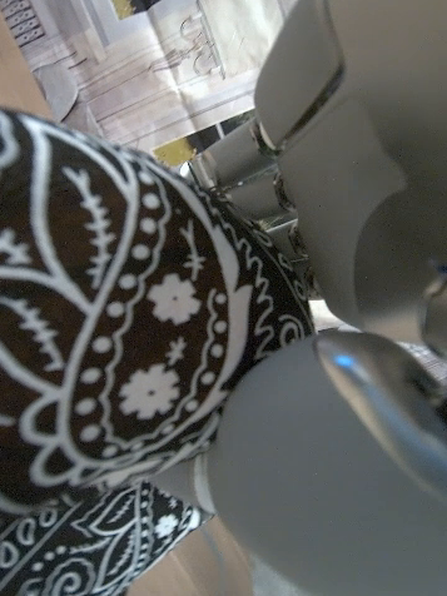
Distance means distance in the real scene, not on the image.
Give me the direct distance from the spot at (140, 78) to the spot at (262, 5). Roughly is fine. ~209 millimeters.
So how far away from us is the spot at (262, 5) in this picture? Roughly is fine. ~399 millimeters.
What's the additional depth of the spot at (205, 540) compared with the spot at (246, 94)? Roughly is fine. ~97 millimeters.
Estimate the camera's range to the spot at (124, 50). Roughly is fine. ~441 millimeters.
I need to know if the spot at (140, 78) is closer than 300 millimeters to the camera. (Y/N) N.
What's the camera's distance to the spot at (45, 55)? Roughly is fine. ~462 millimeters.
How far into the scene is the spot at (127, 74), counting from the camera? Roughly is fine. ~455 millimeters.
